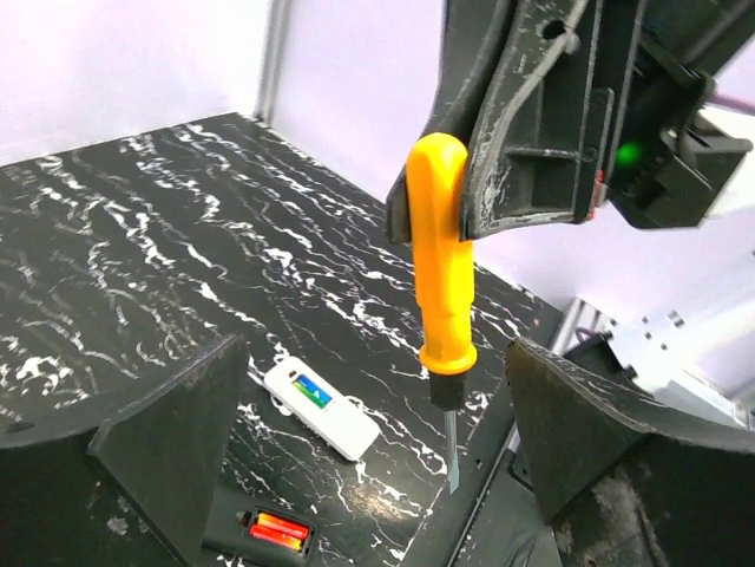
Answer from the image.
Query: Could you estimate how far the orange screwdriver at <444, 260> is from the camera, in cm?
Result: 13.3 centimetres
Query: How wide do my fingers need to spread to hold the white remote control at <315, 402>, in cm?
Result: 4.9 centimetres
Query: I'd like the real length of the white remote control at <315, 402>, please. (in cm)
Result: 13.2 centimetres
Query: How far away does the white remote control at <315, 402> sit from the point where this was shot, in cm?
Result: 48.3 centimetres
